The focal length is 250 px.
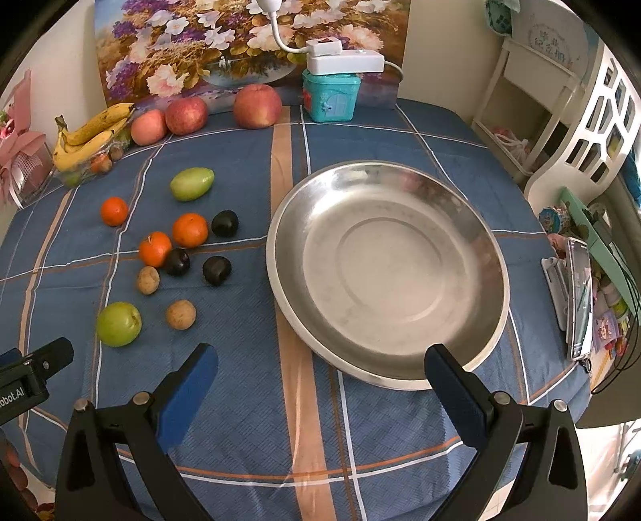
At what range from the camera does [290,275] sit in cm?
20.2

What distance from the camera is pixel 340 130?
0.329 m

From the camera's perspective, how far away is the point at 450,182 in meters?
0.296

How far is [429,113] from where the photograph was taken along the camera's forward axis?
1.350ft

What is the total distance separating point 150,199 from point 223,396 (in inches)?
10.12

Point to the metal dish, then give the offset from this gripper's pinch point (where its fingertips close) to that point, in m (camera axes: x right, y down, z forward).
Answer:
(385, 277), offset (0.060, -0.035, 0.094)

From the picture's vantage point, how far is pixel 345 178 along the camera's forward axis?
24.9 centimetres

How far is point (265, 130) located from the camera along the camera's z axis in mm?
319

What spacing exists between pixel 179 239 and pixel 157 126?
27.7 centimetres

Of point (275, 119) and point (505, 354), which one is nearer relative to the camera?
point (505, 354)

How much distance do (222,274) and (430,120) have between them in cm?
48.5

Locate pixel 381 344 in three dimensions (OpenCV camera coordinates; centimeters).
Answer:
(5.1, 5.6, 19.3)

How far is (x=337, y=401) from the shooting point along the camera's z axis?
0.170 meters

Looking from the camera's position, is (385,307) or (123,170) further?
(123,170)

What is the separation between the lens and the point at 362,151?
301 mm

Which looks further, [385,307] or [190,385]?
[385,307]

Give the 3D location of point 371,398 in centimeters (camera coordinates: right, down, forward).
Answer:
(4.0, 9.6, 17.2)

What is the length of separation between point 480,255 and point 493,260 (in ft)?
0.056
